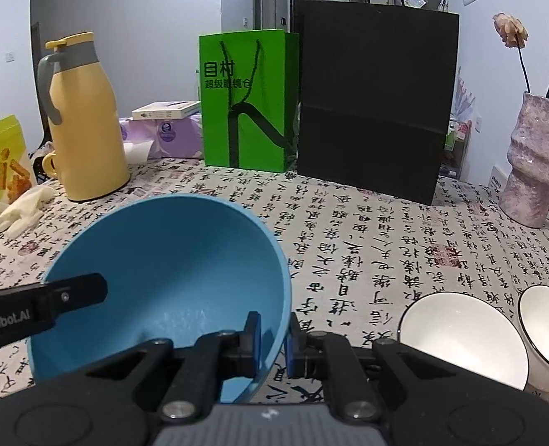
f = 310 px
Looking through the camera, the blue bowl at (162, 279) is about 7.7in away.
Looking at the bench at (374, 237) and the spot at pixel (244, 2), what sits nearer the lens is the bench at (374, 237).
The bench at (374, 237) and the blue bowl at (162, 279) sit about 12.0in from each other.
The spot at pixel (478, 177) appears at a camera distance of 59.9in.
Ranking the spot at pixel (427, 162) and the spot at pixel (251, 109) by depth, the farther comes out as the spot at pixel (251, 109).
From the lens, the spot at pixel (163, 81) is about 111.7in away.
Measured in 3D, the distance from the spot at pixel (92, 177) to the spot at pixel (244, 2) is 126.6in.
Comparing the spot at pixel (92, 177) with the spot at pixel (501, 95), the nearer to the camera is the spot at pixel (92, 177).
